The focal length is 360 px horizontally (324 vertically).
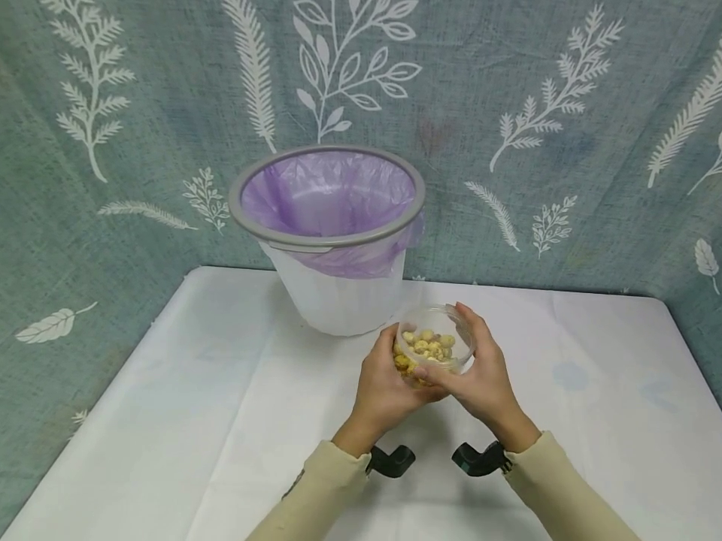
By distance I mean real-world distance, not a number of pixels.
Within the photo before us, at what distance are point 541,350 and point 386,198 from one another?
419 mm

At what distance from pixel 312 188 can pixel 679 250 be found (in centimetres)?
67.8

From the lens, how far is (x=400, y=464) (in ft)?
1.40

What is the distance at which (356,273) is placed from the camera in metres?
0.48

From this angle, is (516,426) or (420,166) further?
(420,166)

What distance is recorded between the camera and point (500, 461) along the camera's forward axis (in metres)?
0.38

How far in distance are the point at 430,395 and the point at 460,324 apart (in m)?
0.11

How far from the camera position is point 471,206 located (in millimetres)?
650

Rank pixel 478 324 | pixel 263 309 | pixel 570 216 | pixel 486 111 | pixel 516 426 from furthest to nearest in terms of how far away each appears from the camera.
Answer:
pixel 263 309
pixel 570 216
pixel 486 111
pixel 478 324
pixel 516 426

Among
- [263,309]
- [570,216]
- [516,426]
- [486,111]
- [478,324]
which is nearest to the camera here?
[516,426]

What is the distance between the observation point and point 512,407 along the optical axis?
38.3cm

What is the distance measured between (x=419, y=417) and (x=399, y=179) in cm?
40.7

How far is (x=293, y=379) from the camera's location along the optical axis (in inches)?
24.41

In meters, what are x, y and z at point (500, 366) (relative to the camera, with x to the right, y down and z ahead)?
(0.161, 0.124, 0.402)

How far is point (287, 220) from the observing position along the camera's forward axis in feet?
2.00

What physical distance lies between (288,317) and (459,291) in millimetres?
347

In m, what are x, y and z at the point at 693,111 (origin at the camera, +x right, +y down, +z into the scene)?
(0.474, -0.256, 0.447)

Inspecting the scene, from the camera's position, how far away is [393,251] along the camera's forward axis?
49.5cm

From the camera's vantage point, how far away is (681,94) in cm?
43.9

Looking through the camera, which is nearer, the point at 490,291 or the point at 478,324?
the point at 478,324

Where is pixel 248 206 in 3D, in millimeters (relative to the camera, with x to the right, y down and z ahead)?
(-145, -94, 512)

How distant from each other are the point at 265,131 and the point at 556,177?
480 millimetres

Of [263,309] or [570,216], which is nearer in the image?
[570,216]
